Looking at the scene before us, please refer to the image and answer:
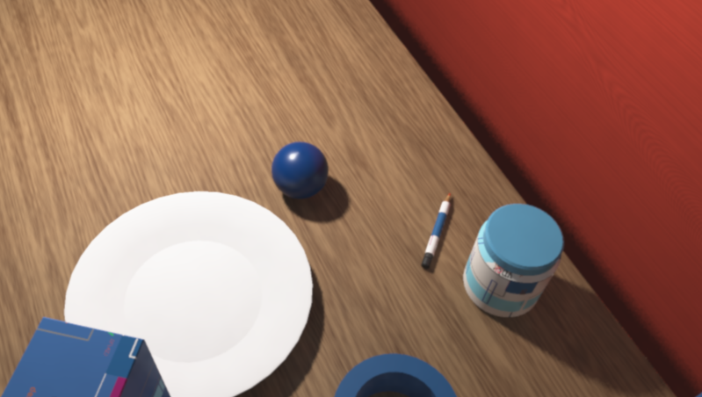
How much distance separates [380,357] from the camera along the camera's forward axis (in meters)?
0.586

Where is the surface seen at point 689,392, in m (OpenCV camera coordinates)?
(0.499, 0.286, 0.986)

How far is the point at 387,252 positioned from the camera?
70.6cm

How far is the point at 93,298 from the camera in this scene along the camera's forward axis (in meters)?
0.640

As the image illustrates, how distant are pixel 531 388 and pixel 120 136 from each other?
529 mm

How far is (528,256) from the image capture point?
600mm

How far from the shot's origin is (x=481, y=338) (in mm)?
654

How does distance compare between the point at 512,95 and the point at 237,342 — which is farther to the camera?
the point at 512,95

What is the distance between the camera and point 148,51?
866mm

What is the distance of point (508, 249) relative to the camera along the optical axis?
0.602 metres

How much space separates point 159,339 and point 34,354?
9.12 inches

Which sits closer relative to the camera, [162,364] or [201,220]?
[162,364]

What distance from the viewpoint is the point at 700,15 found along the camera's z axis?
0.759m

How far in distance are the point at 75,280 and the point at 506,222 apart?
1.359ft

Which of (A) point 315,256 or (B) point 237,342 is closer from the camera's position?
(B) point 237,342

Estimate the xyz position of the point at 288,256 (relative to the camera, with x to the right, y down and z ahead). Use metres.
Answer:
(-0.063, 0.058, 0.676)

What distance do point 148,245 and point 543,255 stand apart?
15.38 inches
